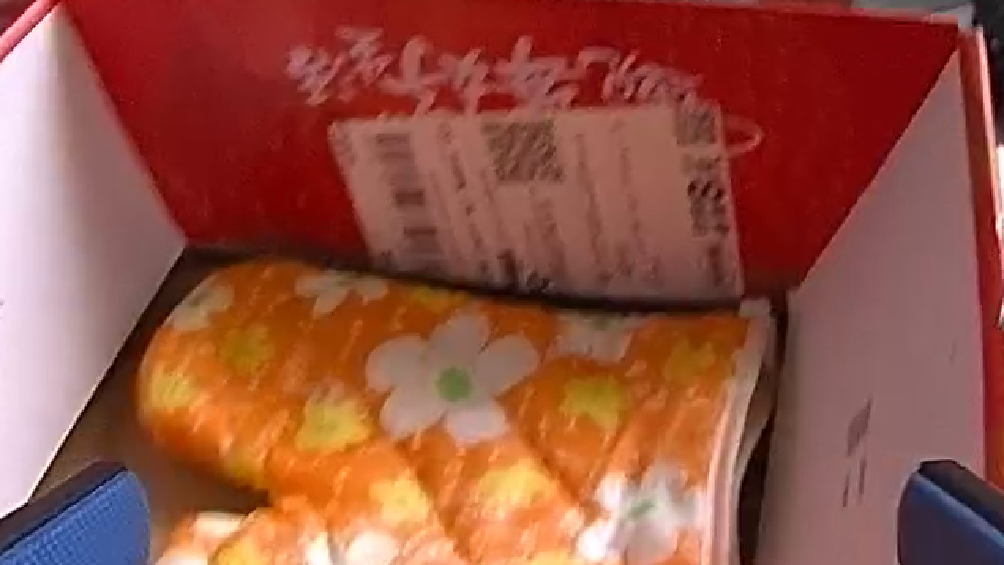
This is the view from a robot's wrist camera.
Is the box near (802, 157) closer to the right or left edge of the photo?

right

Suppose the image is cut down the middle and the two halves trade places. Would the part of the box near (802, 157) then sit in the right-hand half?

no

